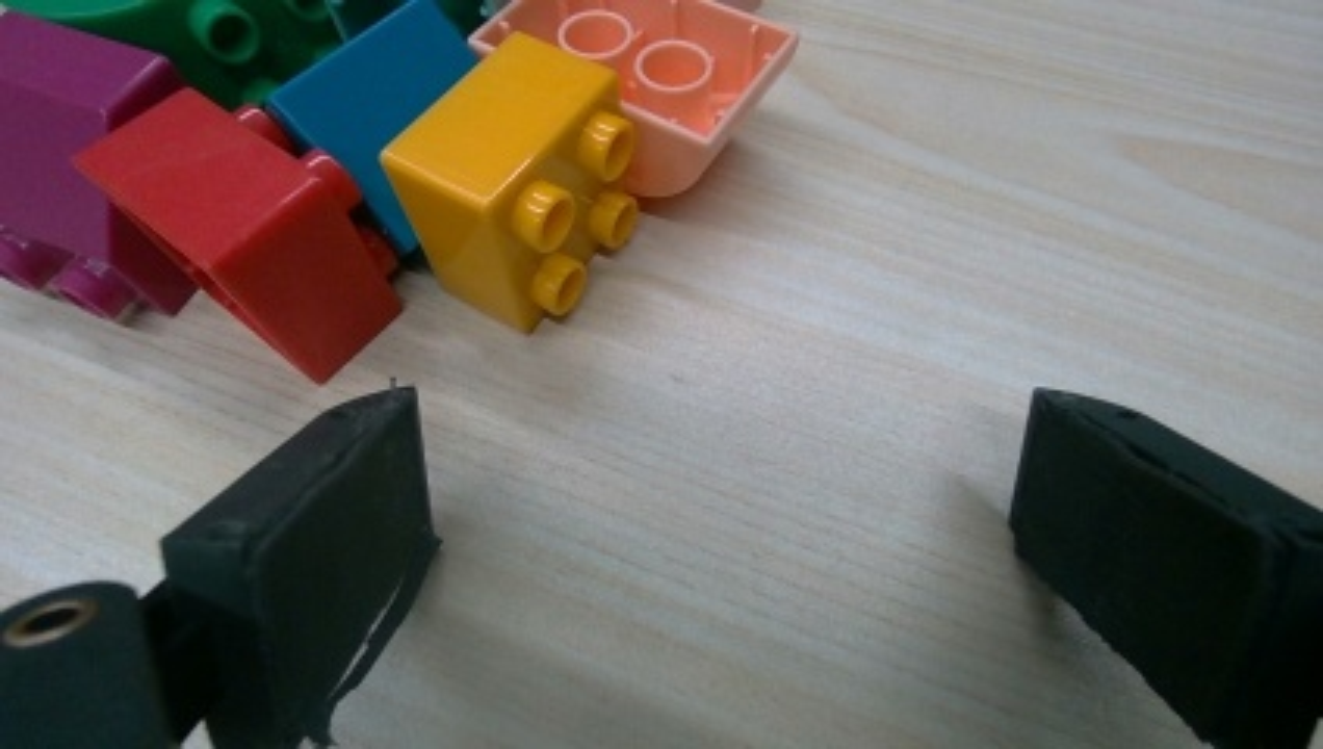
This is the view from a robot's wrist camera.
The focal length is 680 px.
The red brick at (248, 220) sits 8.7 centimeters from the camera.
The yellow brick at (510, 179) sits 8.9 centimeters from the camera.
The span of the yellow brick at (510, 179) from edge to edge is 4.0 centimeters.
